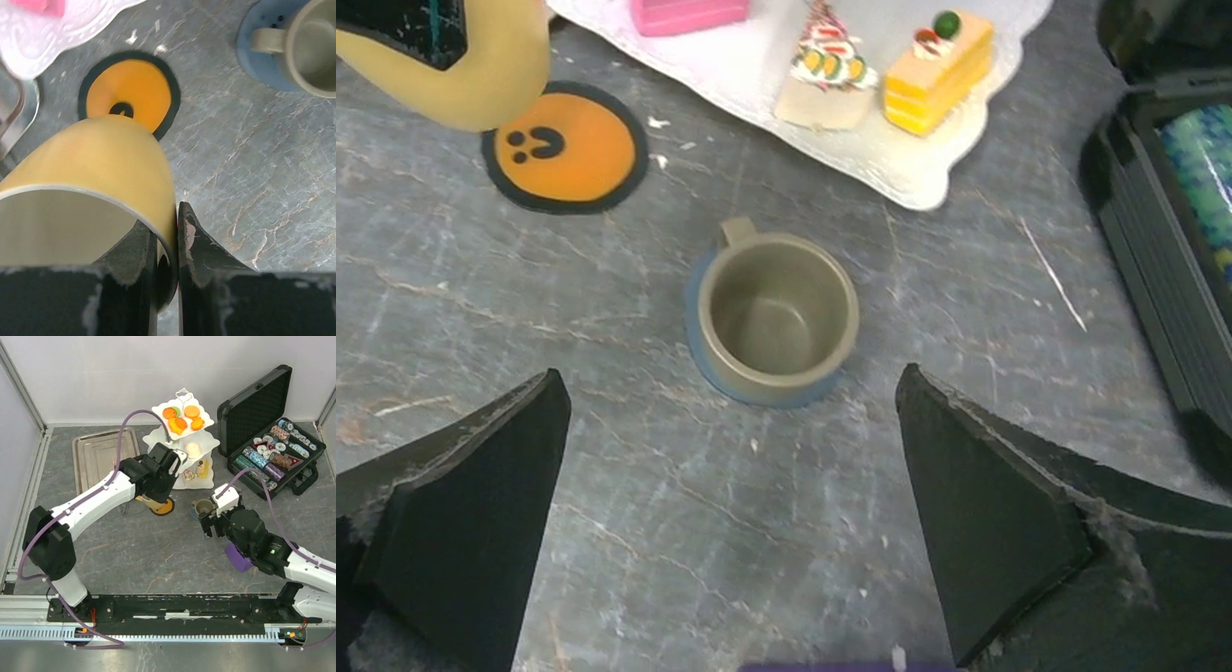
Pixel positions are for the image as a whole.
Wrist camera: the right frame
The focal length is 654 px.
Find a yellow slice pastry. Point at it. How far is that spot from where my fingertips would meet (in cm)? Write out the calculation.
Where the fingertips would meet: pixel (732, 385), depth ≈ 15.0 cm
Yellow slice pastry: pixel (939, 65), depth ≈ 34.0 cm
Forward = object depth - fingertip depth = 34.0 - 15.0 = 19.0 cm
Right of the fingertips ≈ 10.7 cm
Down from the fingertips ≈ -14.6 cm
Total distance = √(forward² + right² + down²) = √(19.0² + 10.7² + (-14.6)²) = 26.2 cm
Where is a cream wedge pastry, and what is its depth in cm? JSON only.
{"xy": [823, 80], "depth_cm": 33.0}
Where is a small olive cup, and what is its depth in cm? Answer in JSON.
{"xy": [774, 310], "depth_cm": 32.5}
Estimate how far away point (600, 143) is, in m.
0.352
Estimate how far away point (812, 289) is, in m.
0.300
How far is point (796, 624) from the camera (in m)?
0.278
